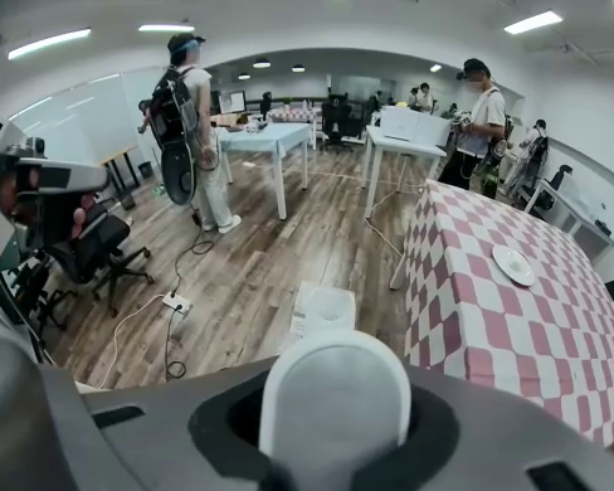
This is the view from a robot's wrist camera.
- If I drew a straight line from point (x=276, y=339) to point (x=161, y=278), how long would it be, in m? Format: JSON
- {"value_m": 1.09}
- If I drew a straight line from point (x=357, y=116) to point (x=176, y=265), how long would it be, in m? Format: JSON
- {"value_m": 4.45}
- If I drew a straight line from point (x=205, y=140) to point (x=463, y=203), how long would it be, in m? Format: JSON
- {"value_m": 1.57}
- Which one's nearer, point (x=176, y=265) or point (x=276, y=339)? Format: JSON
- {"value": "point (x=276, y=339)"}
